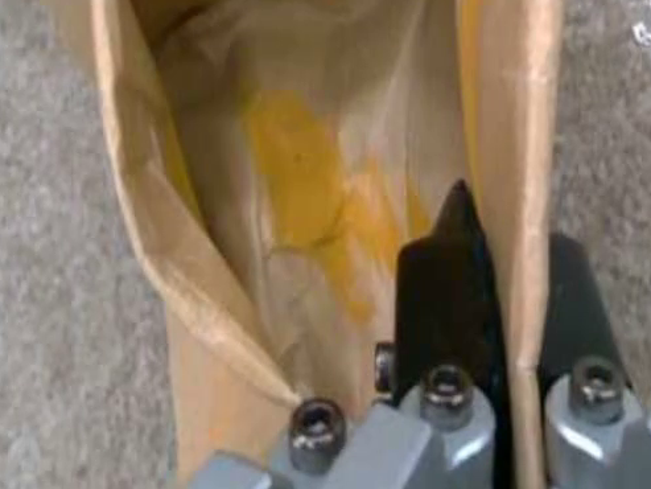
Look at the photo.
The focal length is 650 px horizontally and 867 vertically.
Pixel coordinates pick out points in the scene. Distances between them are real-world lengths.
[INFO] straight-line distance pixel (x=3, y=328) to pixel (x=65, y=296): 2.2 centimeters
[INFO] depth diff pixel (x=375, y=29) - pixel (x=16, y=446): -4.0 centimeters
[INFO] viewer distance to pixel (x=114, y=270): 18.3 centimeters
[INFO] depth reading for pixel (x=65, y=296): 18.9 centimeters
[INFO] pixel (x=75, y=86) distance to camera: 19.0 centimeters
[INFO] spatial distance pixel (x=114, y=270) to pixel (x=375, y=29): 8.6 centimeters
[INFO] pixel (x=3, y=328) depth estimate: 19.6 centimeters
